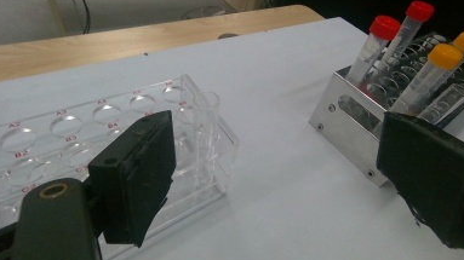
> Let me know the depth of the red cap at x=385, y=26.
a. 12.1 centimetres
b. 7.0 centimetres
c. 35.9 centimetres
d. 20.9 centimetres
d.
> Quick check: width of the red cap at x=385, y=26?
2.0 centimetres
